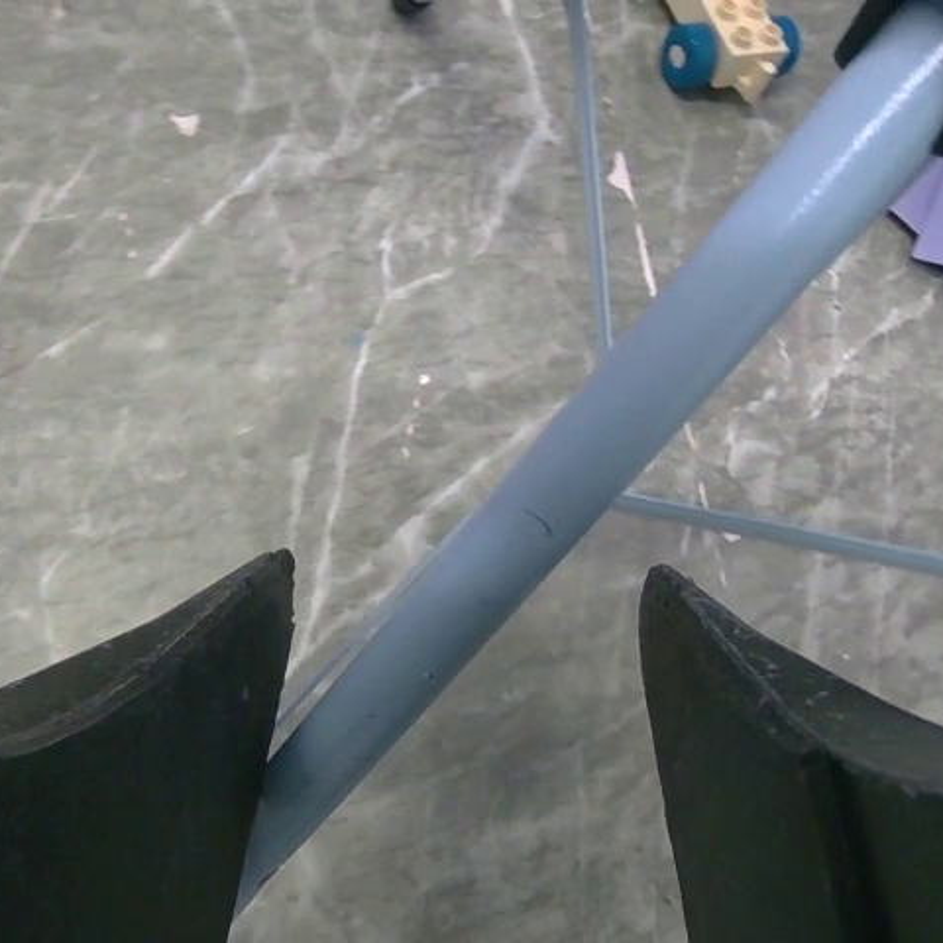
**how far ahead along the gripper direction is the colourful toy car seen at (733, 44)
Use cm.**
30.6

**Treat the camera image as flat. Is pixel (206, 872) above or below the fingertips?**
below

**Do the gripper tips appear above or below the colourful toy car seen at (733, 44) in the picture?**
below

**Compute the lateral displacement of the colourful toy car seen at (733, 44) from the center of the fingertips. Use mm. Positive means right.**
+106

